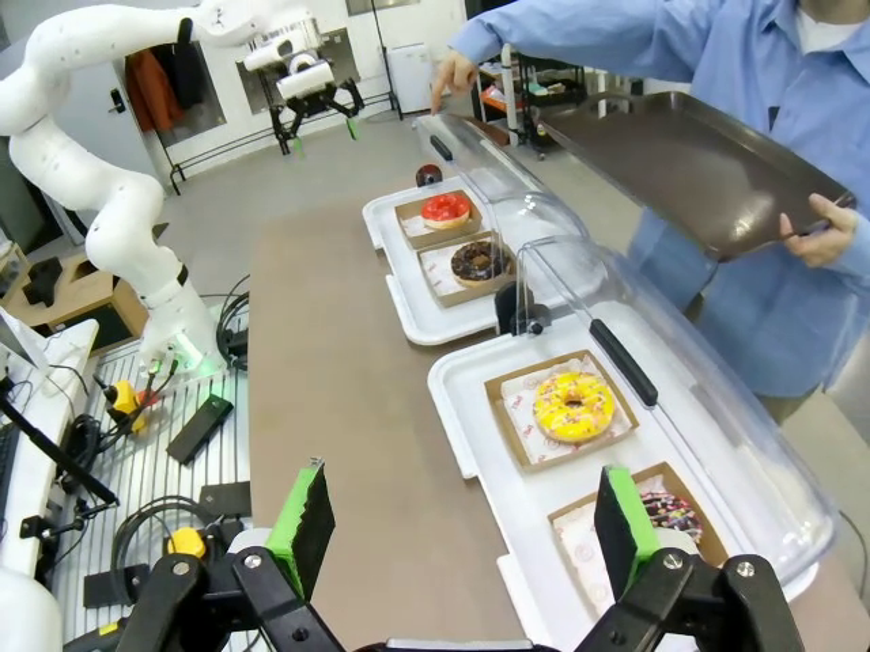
farther from viewpoint the glazed chocolate donut located at x=481, y=261 vs the yellow donut located at x=575, y=404 ... The glazed chocolate donut.
gripper opening for the yellow donut located at x=575, y=404 ... 93 millimeters.
